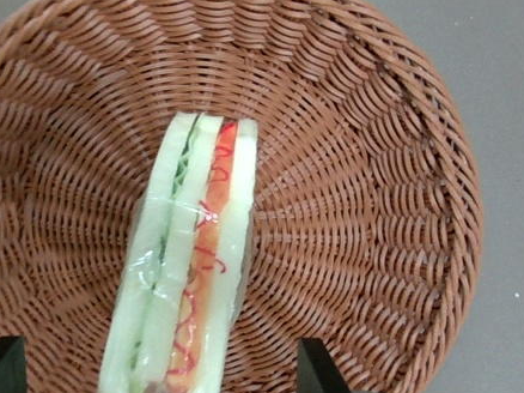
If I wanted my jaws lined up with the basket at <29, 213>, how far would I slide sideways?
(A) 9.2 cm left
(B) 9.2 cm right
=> (A) 9.2 cm left
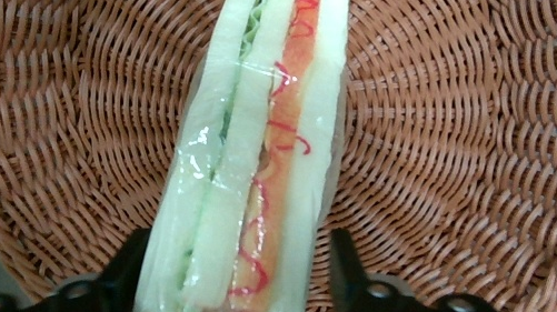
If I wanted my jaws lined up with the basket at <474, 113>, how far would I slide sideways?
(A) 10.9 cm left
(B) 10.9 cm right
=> (B) 10.9 cm right
